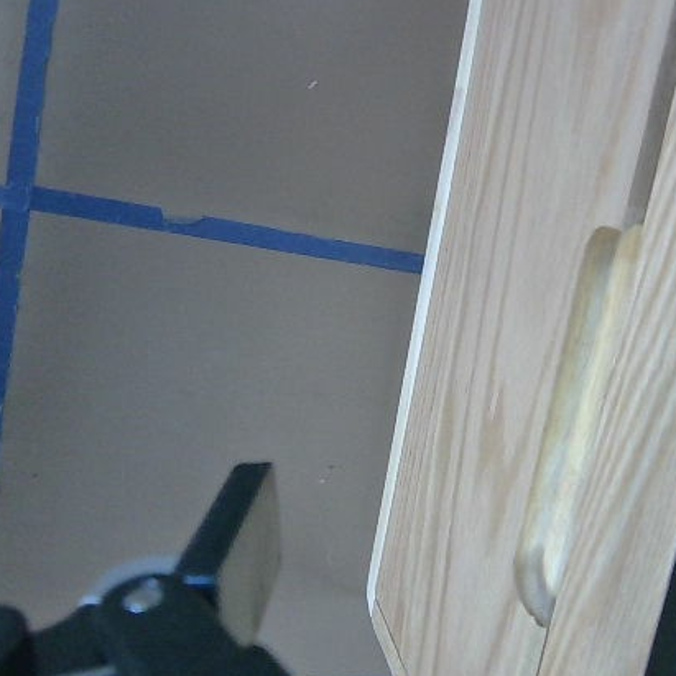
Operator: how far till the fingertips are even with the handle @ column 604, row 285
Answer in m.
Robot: About 0.073 meters
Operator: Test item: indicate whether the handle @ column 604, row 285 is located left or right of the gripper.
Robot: Right
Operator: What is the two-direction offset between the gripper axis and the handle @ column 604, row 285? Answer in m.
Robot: 0.032 meters to the right and 0.028 meters up
